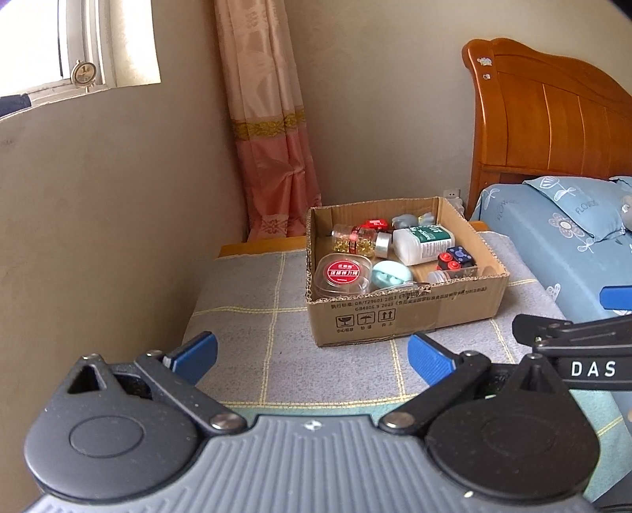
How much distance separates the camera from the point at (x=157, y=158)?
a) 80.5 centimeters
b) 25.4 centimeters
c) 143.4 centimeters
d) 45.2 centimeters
d)
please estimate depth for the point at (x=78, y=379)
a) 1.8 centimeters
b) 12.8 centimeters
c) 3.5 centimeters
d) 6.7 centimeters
d)
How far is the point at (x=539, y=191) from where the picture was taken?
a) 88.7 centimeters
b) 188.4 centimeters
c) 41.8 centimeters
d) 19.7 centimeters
a)
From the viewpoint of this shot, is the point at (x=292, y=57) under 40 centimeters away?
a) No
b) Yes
a)
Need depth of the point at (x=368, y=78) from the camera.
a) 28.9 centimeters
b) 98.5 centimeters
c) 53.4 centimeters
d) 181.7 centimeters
b)
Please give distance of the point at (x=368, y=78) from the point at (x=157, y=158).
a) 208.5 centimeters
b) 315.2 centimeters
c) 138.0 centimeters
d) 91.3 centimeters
d)
